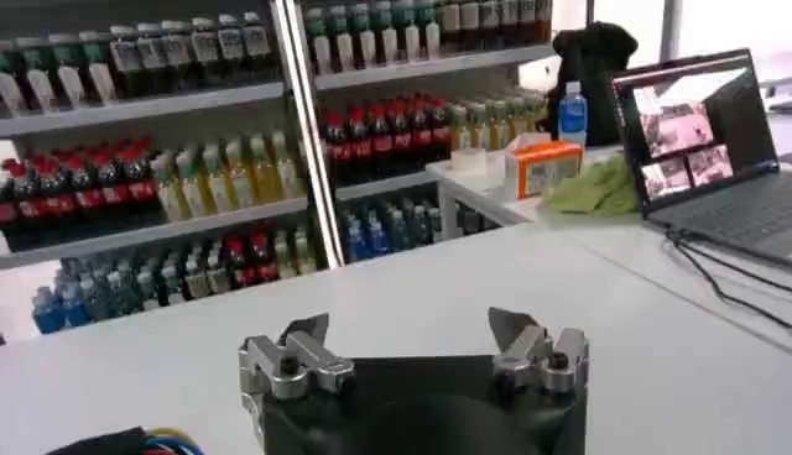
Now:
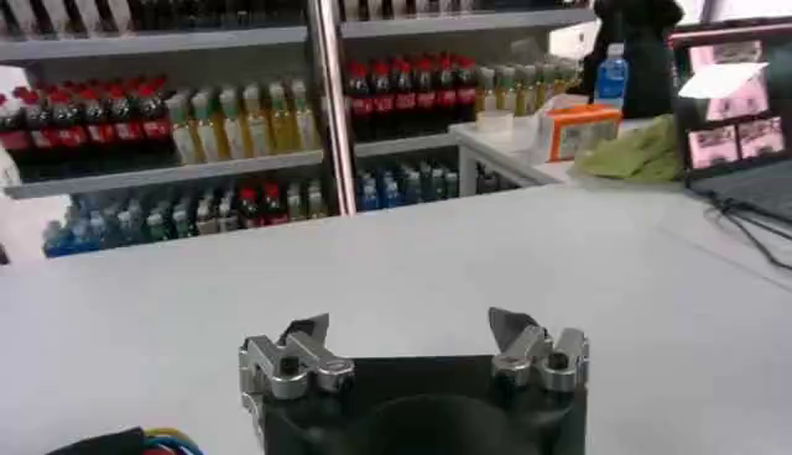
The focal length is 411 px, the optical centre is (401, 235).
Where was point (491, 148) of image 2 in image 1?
[466, 188]
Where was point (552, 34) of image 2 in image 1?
[520, 68]
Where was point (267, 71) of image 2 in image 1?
[248, 126]
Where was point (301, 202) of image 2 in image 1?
[288, 248]
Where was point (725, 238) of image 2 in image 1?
[678, 270]
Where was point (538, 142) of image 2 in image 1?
[507, 181]
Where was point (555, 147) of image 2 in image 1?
[522, 186]
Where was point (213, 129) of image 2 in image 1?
[197, 185]
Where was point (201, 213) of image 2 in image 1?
[190, 267]
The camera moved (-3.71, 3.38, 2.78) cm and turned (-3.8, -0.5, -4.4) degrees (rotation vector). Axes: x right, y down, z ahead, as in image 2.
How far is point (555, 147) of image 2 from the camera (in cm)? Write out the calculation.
Match in image 1: (522, 186)
Lens distortion: small
With the camera's turn undone = (522, 186) rotated by (3.8, 0.5, 4.4) degrees = (532, 168)
Parallax in x = 532 - 555 = -23 px
Pixels from centre = 532 - 401 = 131 px
Depth = (focal length * move right - pixels from centre * move ahead) / parallax = (411 * (-3.71) - 131 * 2.78) / (-23) = (-1524.81 - 364.18) / (-23) = -1888.99 / (-23) = 82.1 cm
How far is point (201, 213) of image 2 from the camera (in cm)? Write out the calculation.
Match in image 1: (190, 267)
Lens distortion: small
With the camera's turn undone = (190, 267) rotated by (3.8, 0.5, 4.4) degrees = (194, 224)
Parallax in y = 224 - 213 = 11 px
Pixels from centre = 224 - 235 = -11 px
Depth = (focal length * move down - pixels from centre * move ahead) / parallax = (411 * 3.38 - (-11) * 2.78) / 11 = (1389.18 - (-30.58)) / 11 = 1419.76 / 11 = 129.1 cm
